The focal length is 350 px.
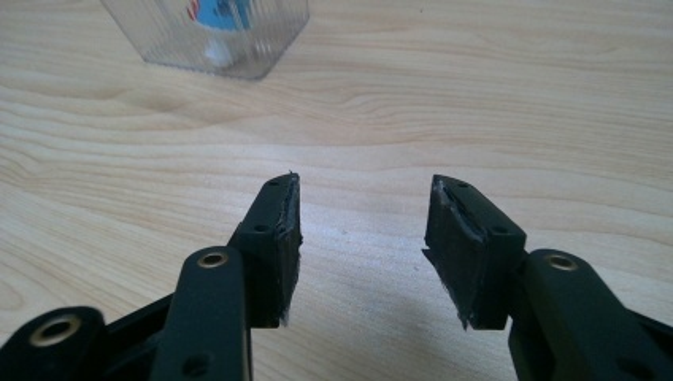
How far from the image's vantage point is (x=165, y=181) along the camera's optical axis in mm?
178

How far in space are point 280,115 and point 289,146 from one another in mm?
26

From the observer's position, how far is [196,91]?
217 mm

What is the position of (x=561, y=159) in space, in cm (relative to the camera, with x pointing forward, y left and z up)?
(16.0, -10.5, 1.4)

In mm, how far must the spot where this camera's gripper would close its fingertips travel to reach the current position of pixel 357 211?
44

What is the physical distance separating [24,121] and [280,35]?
0.172 metres

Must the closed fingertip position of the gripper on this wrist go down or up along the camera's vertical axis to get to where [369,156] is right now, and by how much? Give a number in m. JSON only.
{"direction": "up", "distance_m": 0.023}

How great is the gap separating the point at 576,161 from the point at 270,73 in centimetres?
17.5

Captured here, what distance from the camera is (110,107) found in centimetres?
21.7

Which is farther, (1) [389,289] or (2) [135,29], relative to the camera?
(2) [135,29]

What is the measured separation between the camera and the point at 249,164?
178mm

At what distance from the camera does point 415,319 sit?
12.8 centimetres

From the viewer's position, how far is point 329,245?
0.486ft

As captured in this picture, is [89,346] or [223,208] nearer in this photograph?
[89,346]

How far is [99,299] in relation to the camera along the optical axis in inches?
5.70

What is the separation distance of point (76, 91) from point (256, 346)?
8.56 inches

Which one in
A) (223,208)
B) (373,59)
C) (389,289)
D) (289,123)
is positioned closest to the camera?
(389,289)

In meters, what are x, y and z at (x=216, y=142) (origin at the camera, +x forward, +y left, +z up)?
(0.189, 0.065, 0.026)

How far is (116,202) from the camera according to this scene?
173 millimetres

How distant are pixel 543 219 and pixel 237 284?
13.3 cm

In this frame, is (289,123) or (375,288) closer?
(375,288)

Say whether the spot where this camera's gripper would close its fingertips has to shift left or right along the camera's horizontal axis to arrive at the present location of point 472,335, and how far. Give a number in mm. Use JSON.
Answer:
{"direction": "right", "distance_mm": 40}

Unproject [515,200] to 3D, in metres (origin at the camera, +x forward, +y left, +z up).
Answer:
(0.151, -0.079, -0.005)

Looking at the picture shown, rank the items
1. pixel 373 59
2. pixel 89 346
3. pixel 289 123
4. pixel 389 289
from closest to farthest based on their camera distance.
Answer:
1. pixel 89 346
2. pixel 389 289
3. pixel 289 123
4. pixel 373 59

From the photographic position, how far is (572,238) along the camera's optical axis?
0.455 ft

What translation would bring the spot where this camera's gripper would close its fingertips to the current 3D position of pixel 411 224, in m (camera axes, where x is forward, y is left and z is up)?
(0.037, -0.024, -0.008)

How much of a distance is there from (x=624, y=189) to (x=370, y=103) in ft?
0.408
